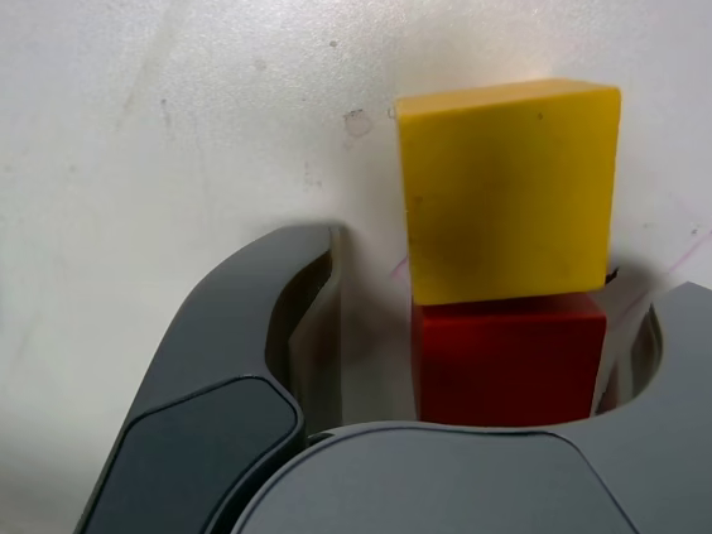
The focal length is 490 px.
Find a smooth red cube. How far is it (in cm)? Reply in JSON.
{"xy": [461, 364], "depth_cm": 10.8}
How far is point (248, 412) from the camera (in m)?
0.07
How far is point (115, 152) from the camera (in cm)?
13.4
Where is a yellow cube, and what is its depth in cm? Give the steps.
Pixel: (509, 164)
Endpoints: (405, 200), (613, 181)
Size in pixels = sqrt((613 - 405)^2 + (200 - 181)^2) = 209 px
Physical size: about 3.8 cm
Distance from the camera = focal length * physical size / size in pixels = 490 * 3.8 / 209 = 8.9 cm
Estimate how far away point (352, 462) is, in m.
0.06
